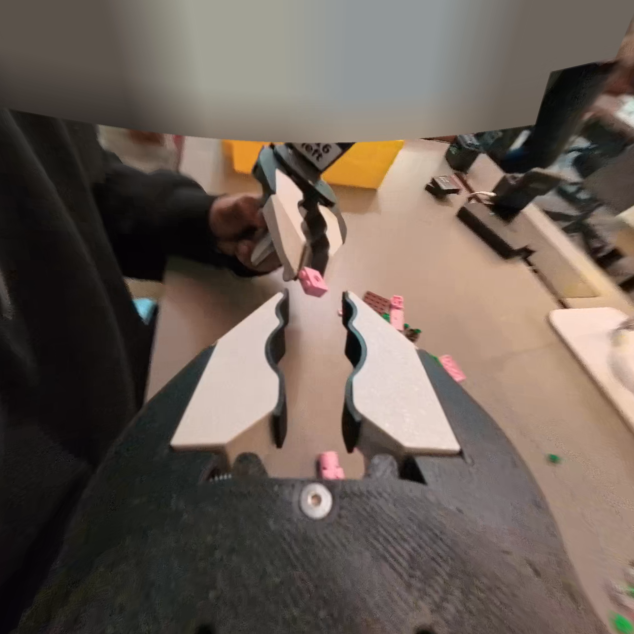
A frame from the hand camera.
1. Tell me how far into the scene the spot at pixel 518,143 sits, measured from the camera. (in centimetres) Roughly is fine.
Looks like 133 centimetres.
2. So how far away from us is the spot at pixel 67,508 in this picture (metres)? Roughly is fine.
The spot at pixel 67,508 sits about 0.16 metres away.
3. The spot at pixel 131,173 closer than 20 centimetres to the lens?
No.
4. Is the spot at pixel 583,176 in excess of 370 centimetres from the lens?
No.
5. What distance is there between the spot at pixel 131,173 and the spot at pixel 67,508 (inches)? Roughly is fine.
I'd say 12 inches.
